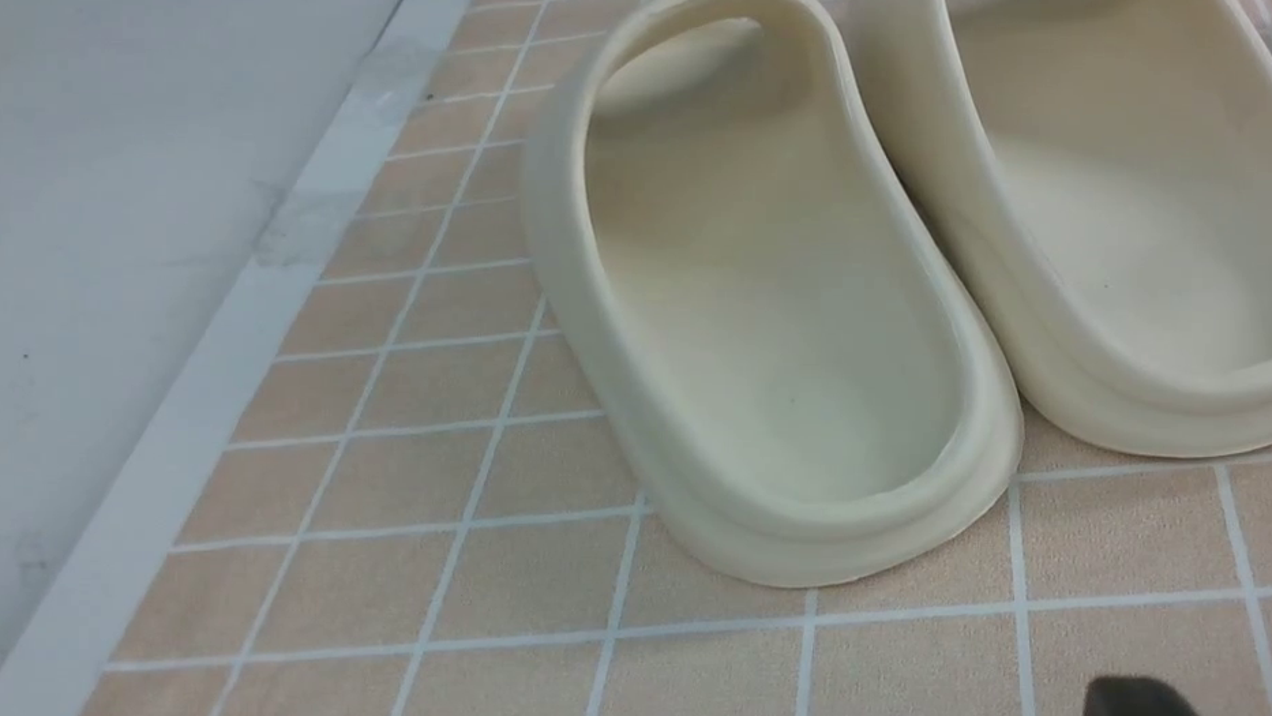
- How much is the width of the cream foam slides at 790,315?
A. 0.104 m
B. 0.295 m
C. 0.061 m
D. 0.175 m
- A. 0.104 m
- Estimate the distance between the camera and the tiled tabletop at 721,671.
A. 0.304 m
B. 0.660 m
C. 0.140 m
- A. 0.304 m
